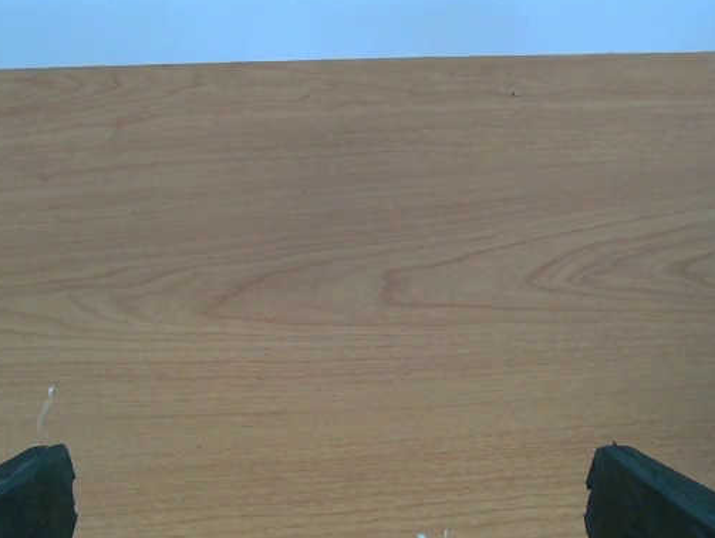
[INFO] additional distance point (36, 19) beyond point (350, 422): 0.092 m
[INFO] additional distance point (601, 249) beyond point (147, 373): 0.060 m
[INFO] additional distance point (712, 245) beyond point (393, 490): 0.087 m
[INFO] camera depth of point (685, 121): 0.425 m
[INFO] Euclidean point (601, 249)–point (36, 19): 0.428 m
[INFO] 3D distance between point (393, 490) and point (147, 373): 0.149 m
